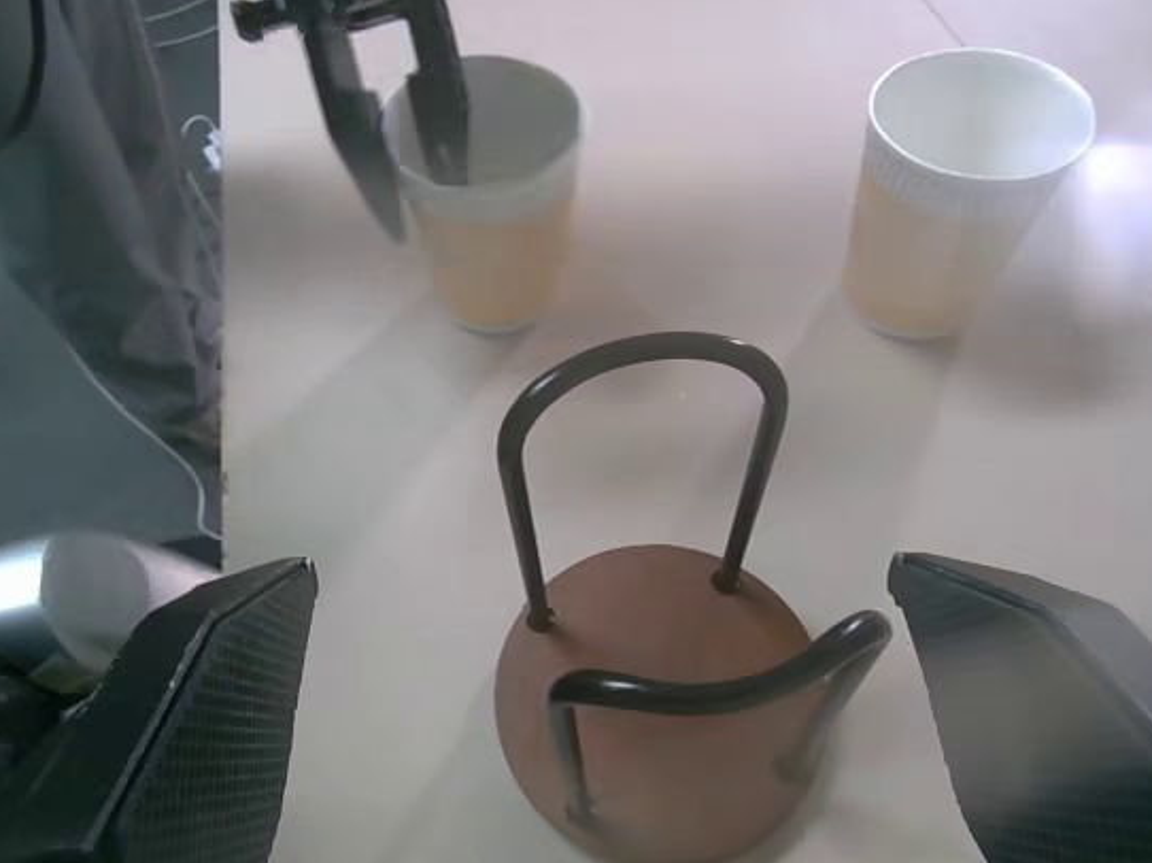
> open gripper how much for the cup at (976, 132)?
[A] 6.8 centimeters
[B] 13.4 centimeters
[A]
